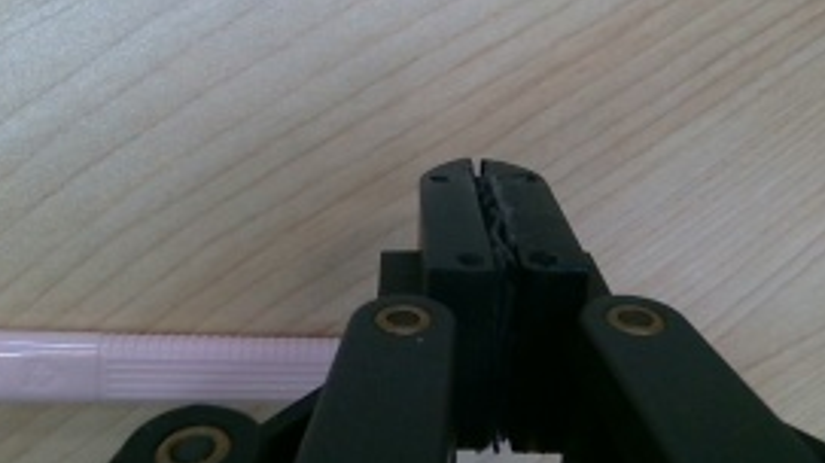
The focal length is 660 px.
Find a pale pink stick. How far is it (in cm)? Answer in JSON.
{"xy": [41, 364], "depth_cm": 11.8}
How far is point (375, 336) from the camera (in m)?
0.07
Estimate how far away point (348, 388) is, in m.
0.06
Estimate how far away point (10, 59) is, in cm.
11.3
